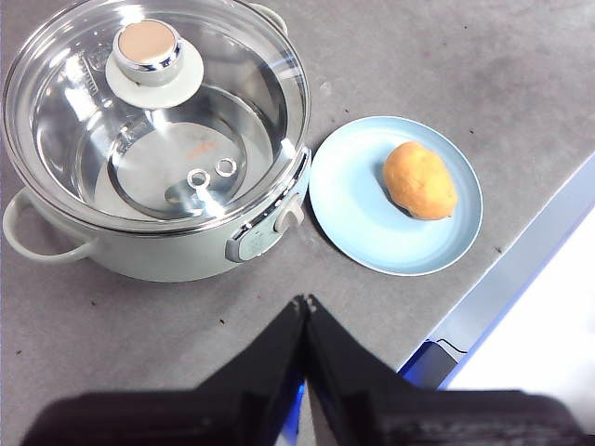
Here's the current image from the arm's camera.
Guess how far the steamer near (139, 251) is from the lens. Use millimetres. 331 mm
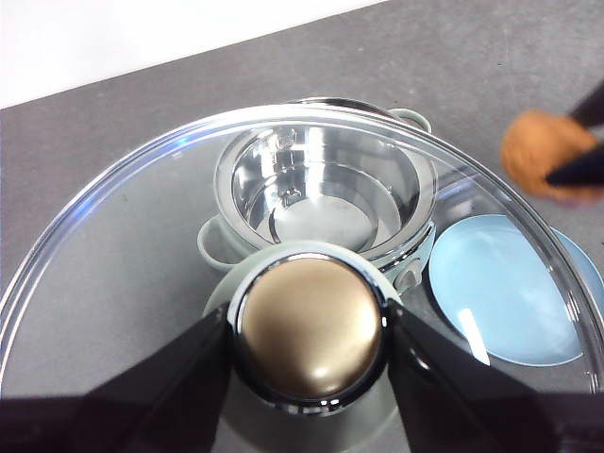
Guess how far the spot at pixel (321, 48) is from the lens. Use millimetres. 812 mm
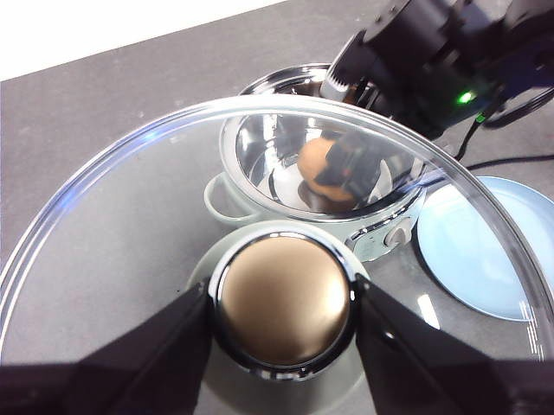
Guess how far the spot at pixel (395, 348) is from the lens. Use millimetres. 90 mm
